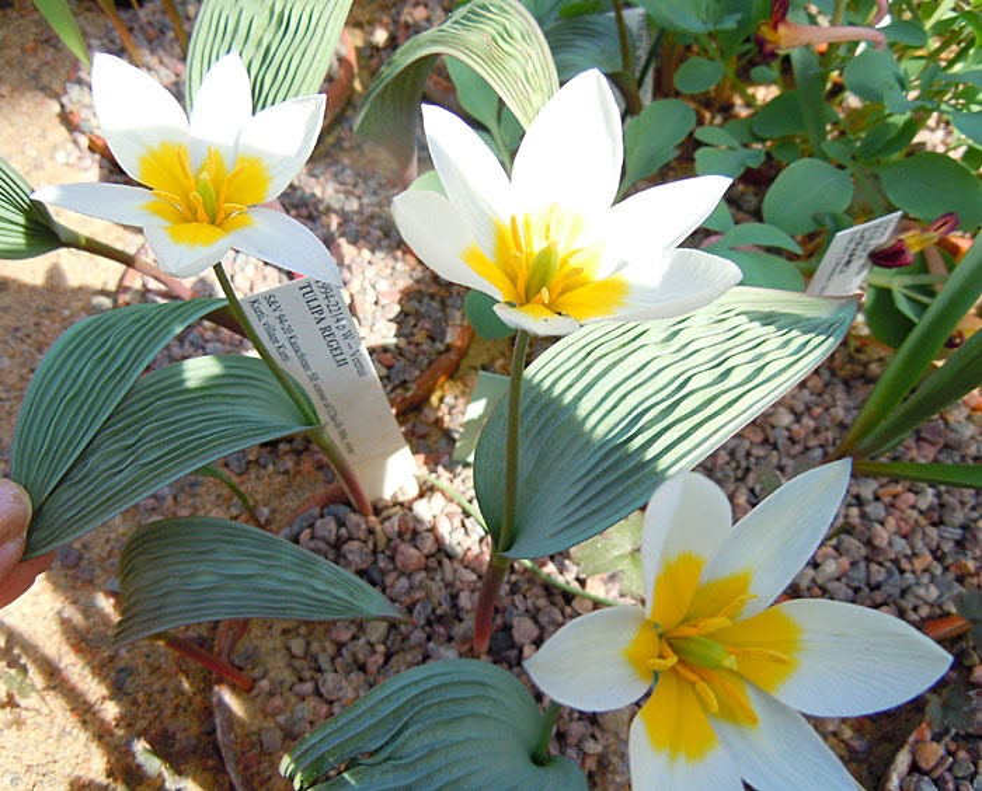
Please work out how wide the yellow flower center at pixel (707,657) is. (in centimeters) Roughly is fine.
3 centimeters

Any idea how wide the thin white label stake at pixel (335,379) is in centimeters? Roughly is fine.
2 centimeters

will need to grip the white tulip flower at pixel (735,645), how wide is it
(in centimeters) Roughly is fine.
7 centimeters

How far does the thin white label stake at pixel (335,379) lie from the point of view of this shot in centimeters? Roughly is fine.
26 centimeters

